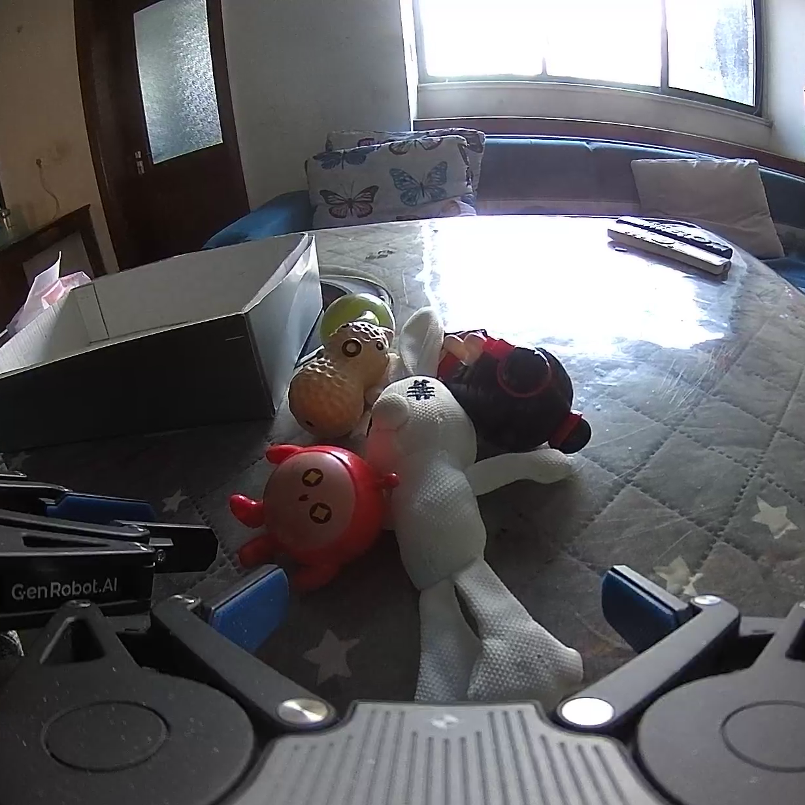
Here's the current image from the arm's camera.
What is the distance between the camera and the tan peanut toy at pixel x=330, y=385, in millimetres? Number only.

239

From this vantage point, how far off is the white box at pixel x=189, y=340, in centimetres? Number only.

24.5

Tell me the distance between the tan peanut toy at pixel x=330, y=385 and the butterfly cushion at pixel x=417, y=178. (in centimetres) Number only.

157.2

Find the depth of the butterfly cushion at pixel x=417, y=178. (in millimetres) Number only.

1514

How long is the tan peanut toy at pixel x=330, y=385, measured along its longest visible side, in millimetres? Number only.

67

